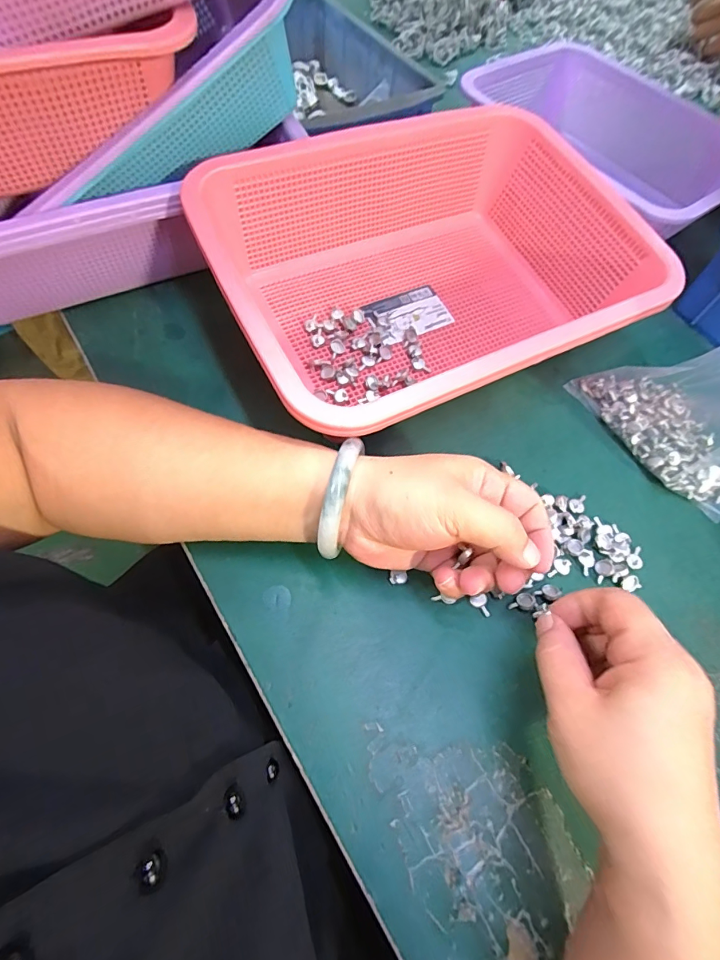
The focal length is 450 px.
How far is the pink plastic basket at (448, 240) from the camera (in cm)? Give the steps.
Opposite edges: (238, 325), (600, 174)
Real size ≈ 29.2 cm
Size in pixels = √((600 − 238)² + (325 − 174)²) = 392 px
Depth = focal length × real size ÷ size in pixels = 450 × 29.2 ÷ 392 = 33.5 cm
